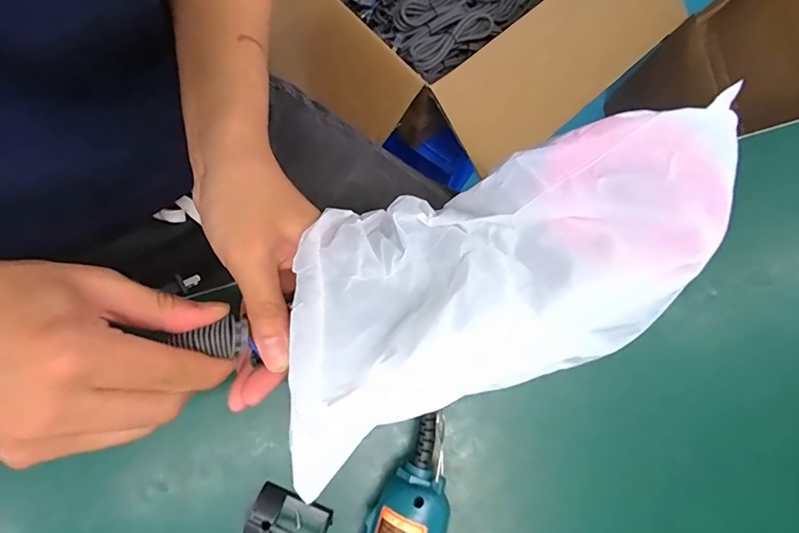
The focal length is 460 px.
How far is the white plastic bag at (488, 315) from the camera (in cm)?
21.7
